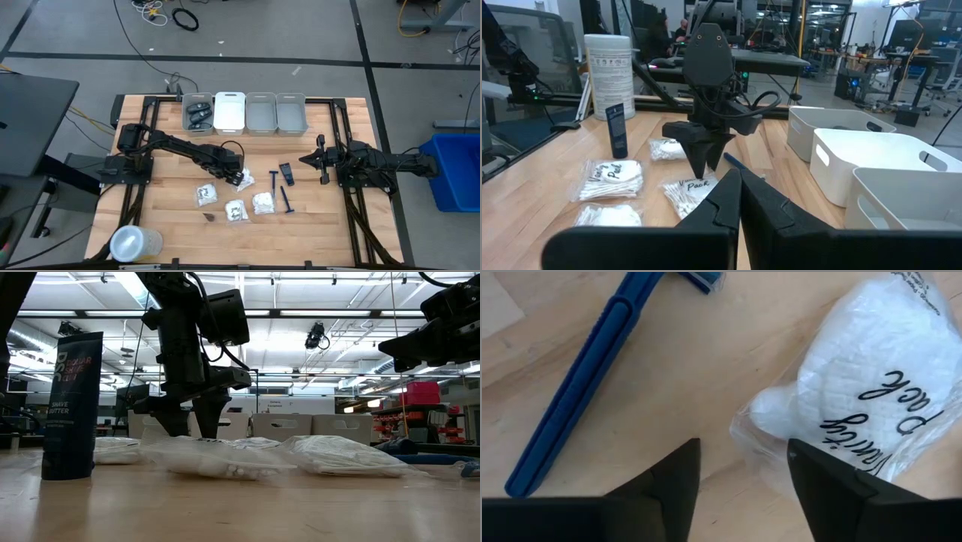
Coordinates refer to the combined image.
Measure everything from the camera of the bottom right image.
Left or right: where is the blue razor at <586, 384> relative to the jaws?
left
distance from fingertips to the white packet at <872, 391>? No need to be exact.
2 in
